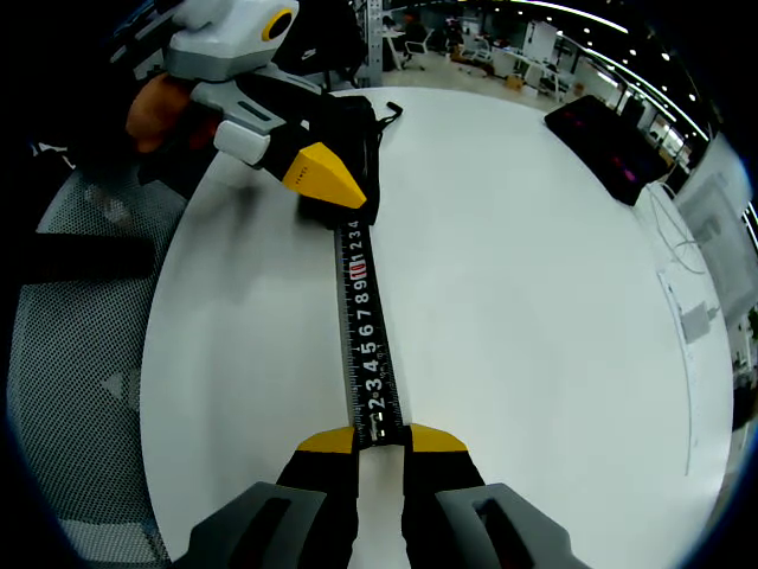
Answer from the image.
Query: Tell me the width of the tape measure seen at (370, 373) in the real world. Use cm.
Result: 2.2
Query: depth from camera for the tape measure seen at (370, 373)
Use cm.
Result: 11.7
